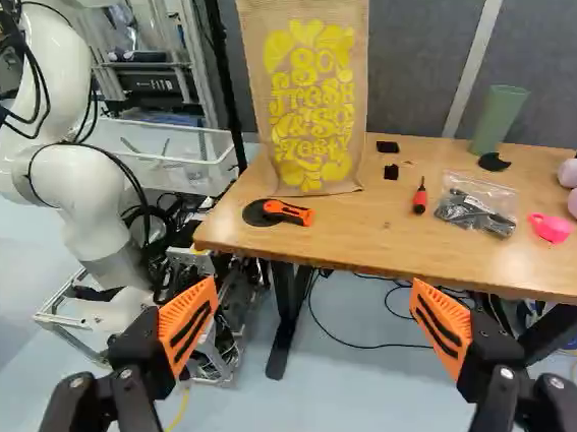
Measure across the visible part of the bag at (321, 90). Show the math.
True span ≈ 21.5 cm
Edges: (253, 93), (366, 89)
Span in the image = √((366 - 253)² + (93 - 89)²) = 113 px
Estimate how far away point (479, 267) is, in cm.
40.1
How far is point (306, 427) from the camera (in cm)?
78.3
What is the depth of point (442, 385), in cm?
86.9
